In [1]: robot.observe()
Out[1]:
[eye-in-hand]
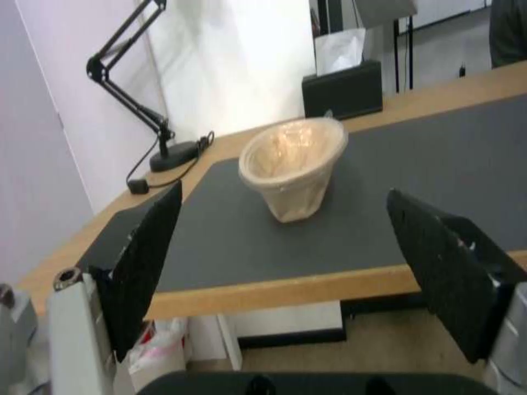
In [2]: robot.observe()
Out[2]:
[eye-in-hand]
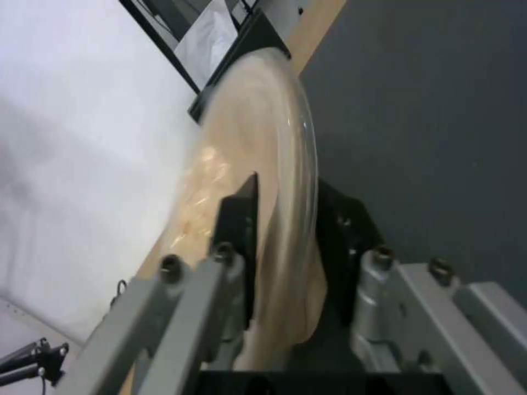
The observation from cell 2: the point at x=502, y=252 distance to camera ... 11.0 centimeters
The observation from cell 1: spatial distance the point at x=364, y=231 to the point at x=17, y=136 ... 107.8 centimeters
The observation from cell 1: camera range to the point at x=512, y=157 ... 36.3 centimeters
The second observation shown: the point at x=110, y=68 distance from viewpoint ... 56.4 centimeters
